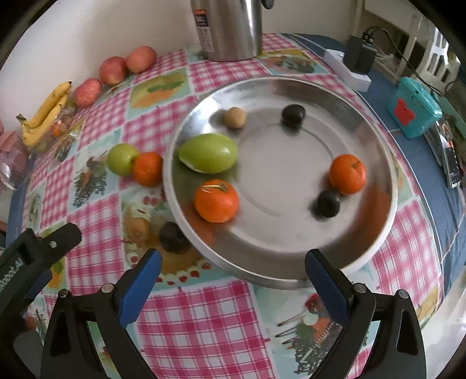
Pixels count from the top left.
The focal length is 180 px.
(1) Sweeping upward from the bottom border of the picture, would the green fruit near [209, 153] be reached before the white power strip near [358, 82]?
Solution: Yes.
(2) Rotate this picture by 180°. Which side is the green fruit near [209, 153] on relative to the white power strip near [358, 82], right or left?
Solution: Right.
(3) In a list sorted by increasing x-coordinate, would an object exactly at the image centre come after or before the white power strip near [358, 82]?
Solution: Before.
